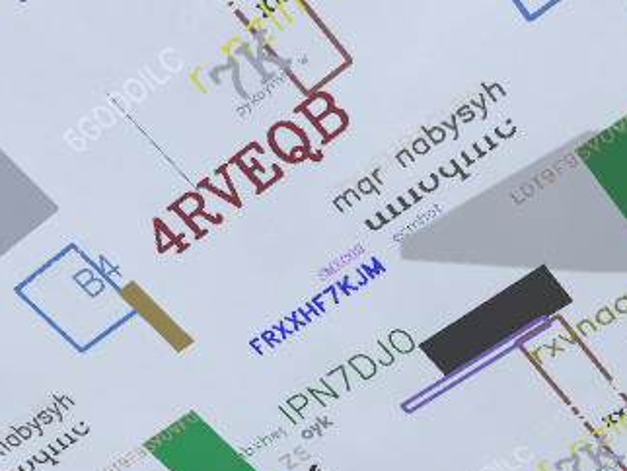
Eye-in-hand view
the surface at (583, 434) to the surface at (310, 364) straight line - 6.3cm
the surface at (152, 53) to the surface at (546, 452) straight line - 12.3cm
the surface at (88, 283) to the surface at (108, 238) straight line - 1.2cm
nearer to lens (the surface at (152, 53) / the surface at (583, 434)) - the surface at (152, 53)
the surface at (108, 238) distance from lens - 20.4cm
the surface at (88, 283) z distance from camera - 20.9cm
